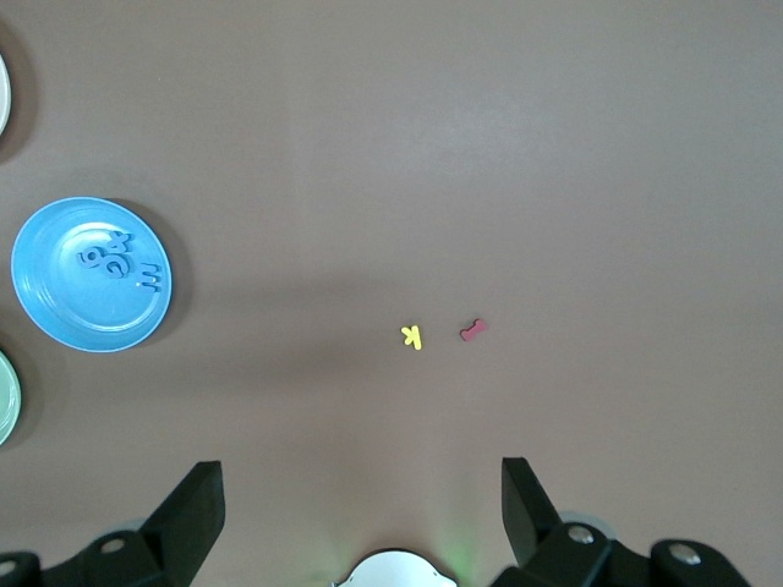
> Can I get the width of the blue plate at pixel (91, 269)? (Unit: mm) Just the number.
197
